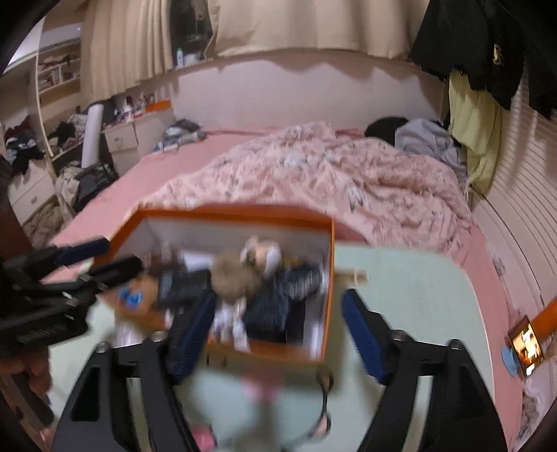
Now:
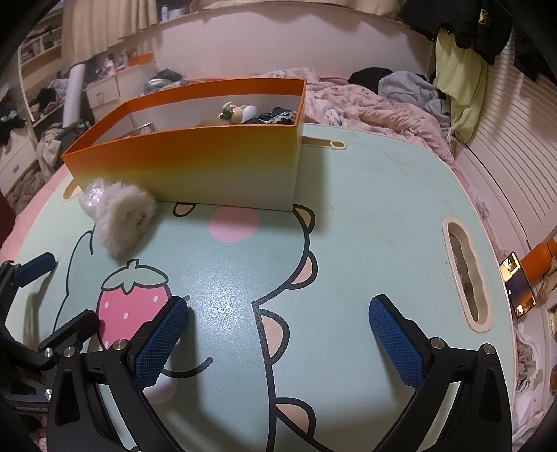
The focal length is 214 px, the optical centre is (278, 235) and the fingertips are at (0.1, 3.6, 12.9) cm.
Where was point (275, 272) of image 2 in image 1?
[296, 430]
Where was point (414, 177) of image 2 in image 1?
[431, 309]
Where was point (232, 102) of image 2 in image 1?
[254, 239]
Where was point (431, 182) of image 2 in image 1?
[447, 309]
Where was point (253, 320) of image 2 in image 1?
out of view
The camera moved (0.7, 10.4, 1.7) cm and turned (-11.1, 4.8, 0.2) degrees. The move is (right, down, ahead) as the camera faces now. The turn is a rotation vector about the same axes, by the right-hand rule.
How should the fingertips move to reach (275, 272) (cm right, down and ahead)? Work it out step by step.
In image 1: (296, 430)
Lens distortion: too large to triangulate
Depth ≈ 12.8 cm
Right of the camera = (x - centre x) · depth / focal length = (275 - 278) · 12.8 / 214 = -0.2 cm
Down from the camera = (y - centre y) · depth / focal length = (272 - 235) · 12.8 / 214 = 2.2 cm
Offset = (right, down, depth) - fingertips = (-0.2, 2.2, 12.8) - (0.1, 3.6, 12.9) = (-0.3, -1.4, -0.1) cm
Would closing now pinch that exact spot? maybe
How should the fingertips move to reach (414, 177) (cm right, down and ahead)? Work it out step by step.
In image 1: (431, 309)
Lens distortion: too large to triangulate
Depth ≈ 18.9 cm
Right of the camera ≈ 14.5 cm
Down from the camera ≈ -6.3 cm
Offset = (right, down, depth) - fingertips = (14.5, -6.3, 18.9) - (0.1, 3.6, 12.9) = (14.4, -9.9, 6.0) cm
Would closing now pinch that exact spot? no
